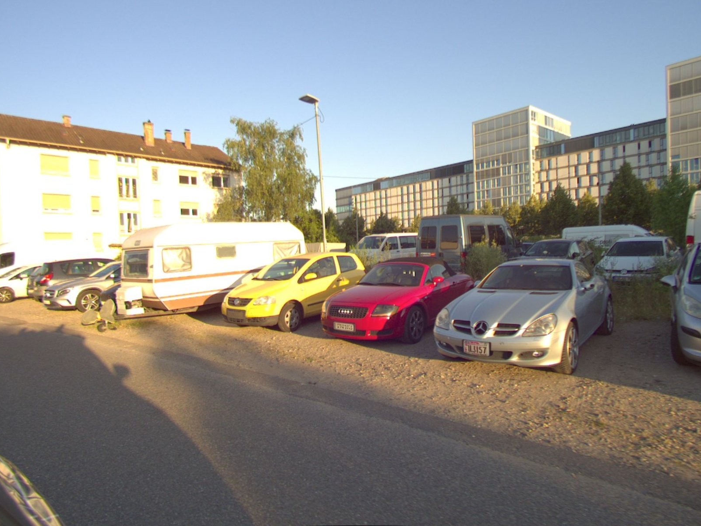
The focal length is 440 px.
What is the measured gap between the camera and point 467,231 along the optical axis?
13.6 metres

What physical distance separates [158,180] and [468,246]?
105 feet

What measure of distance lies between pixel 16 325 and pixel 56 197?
25125mm

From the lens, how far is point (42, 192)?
3221 centimetres

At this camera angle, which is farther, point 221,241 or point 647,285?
point 221,241

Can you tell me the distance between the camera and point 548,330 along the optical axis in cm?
511

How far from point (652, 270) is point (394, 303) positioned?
7628 mm

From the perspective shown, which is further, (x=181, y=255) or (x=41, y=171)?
(x=41, y=171)

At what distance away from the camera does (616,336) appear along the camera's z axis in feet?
22.3

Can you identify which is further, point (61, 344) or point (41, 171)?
point (41, 171)

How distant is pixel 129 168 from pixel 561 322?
38.0 meters

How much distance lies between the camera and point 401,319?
6.97 meters

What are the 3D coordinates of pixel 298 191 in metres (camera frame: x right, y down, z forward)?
(-3.69, -4.97, 31.30)

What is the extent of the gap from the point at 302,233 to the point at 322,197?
1510 mm

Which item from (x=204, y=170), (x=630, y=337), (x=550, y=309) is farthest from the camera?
(x=204, y=170)

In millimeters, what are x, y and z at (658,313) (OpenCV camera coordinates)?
(6199, 983, 8649)

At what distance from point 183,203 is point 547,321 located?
3863cm

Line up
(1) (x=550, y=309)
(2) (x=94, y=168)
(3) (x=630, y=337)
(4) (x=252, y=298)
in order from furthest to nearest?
(2) (x=94, y=168)
(4) (x=252, y=298)
(3) (x=630, y=337)
(1) (x=550, y=309)

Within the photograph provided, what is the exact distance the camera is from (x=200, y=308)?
11.3 meters

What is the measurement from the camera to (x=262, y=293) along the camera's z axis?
28.2 ft

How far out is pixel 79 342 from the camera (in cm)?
887

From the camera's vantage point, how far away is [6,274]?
19.2m

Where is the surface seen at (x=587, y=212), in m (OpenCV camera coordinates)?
(41.10, -8.51, 74.57)
